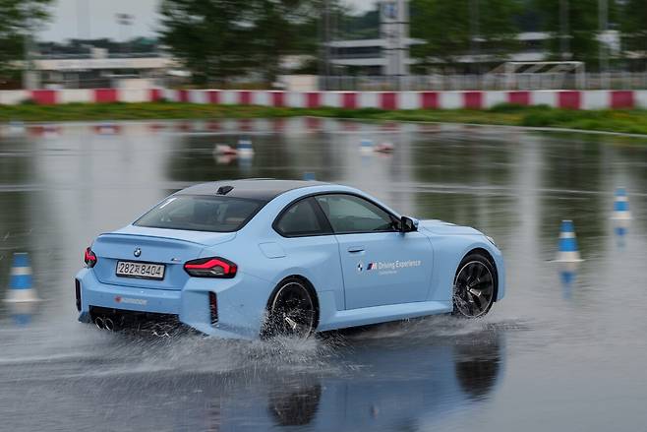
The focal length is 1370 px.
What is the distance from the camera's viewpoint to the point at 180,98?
66.4 m

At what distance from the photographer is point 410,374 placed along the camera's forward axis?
29.7 ft

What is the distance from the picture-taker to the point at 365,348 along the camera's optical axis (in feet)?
32.9

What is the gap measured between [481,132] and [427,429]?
113 feet

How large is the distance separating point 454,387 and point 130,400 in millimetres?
2037

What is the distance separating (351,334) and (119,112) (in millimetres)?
47425

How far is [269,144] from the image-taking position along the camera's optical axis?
120 ft

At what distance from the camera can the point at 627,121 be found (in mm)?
42969

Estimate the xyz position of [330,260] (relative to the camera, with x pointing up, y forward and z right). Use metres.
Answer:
(-0.33, 10.17, 0.05)

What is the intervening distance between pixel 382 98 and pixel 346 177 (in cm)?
2915

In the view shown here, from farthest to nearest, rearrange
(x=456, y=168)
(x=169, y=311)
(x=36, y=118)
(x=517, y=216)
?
(x=36, y=118), (x=456, y=168), (x=517, y=216), (x=169, y=311)

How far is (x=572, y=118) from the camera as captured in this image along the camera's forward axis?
4453cm

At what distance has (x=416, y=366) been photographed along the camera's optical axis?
30.6ft

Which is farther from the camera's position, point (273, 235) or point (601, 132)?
point (601, 132)

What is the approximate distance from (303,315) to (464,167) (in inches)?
741

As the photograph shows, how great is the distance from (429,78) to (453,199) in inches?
1805

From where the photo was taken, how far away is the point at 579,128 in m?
42.4

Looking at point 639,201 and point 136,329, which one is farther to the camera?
point 639,201

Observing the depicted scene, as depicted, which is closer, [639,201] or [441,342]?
[441,342]

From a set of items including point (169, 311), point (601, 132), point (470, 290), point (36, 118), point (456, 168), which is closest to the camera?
point (169, 311)

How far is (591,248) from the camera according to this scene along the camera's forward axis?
51.7 ft

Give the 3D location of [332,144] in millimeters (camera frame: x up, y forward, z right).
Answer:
(1904, 36250, 248)

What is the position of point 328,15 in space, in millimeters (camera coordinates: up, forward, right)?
(11394, 77625, 307)
